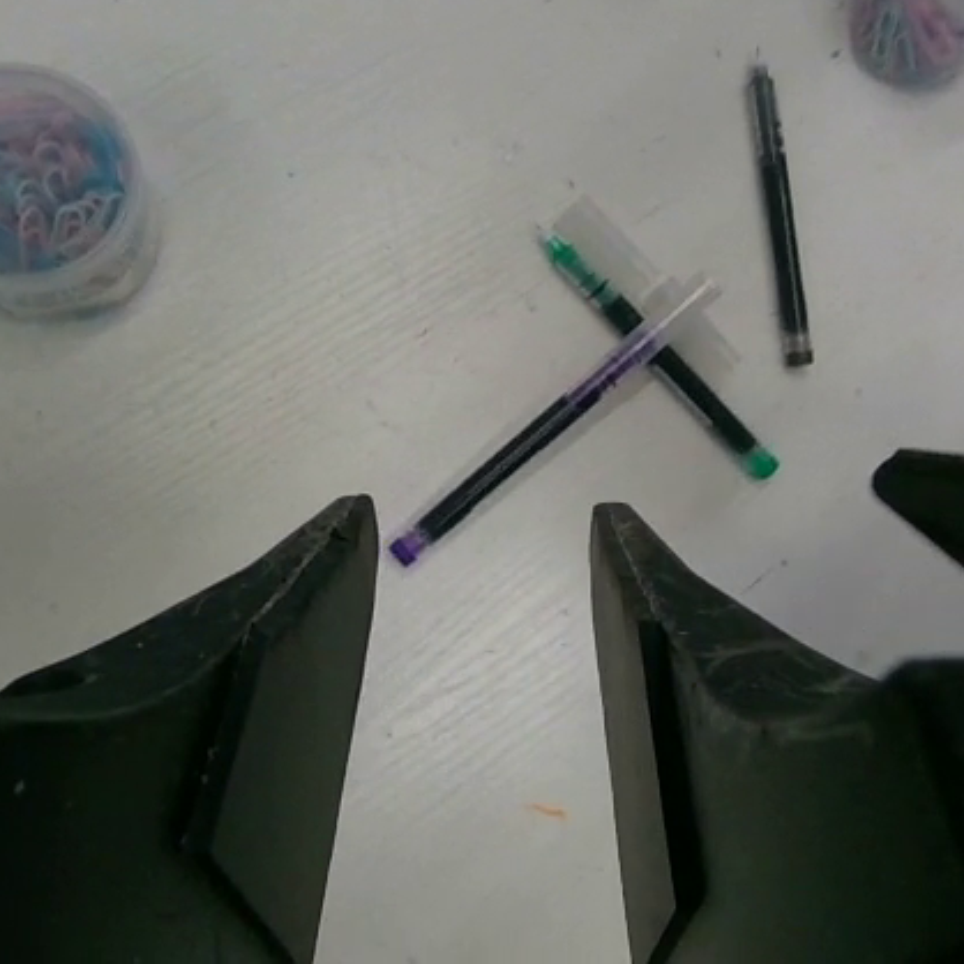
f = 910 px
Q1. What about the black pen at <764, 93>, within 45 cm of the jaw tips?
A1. Yes.

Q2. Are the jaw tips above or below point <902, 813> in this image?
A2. The jaw tips appear above point <902, 813> in the image.

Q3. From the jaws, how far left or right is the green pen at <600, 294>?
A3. Approximately 3.5 cm to the right.

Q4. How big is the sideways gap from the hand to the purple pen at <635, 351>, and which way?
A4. Just about 4.8 cm to the right.

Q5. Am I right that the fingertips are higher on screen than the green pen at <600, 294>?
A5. No.

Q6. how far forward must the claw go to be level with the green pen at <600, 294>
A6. Something like 15.5 cm.

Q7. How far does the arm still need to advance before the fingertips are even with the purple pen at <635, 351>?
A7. 14.3 cm more.

